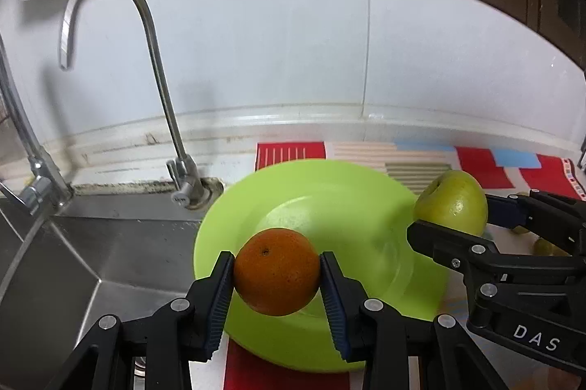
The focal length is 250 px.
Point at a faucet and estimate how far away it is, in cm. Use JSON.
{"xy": [191, 193], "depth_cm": 27.0}
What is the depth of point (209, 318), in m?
0.072
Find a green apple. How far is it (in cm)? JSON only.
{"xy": [453, 202], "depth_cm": 10.9}
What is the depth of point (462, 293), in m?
0.165
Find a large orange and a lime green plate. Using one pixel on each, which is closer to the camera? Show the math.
Large orange: at (278, 265), depth ≈ 9.8 cm
Lime green plate: at (350, 210), depth ≈ 24.2 cm
Depths: 9.8 < 24.2
Answer: large orange
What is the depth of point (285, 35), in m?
0.256
